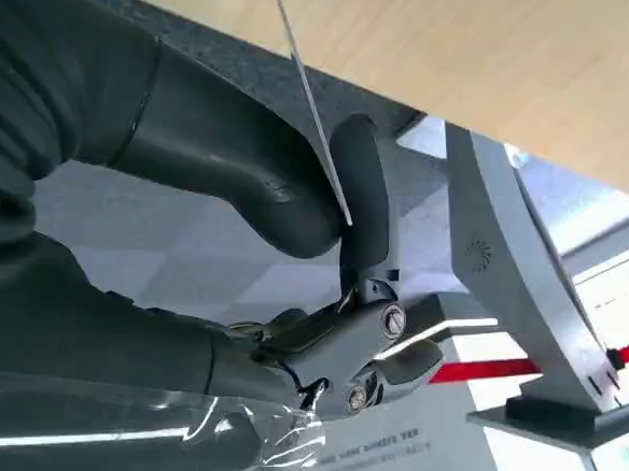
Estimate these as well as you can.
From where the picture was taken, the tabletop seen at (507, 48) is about 274 mm away.
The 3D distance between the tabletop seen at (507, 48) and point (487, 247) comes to 1046 mm.
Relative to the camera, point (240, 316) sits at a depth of 2771 mm.
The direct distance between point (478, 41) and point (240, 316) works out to 2627 mm.
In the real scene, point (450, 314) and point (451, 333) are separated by 150 mm, point to point.
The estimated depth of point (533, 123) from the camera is 348 mm.
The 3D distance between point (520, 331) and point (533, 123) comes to 928 mm.
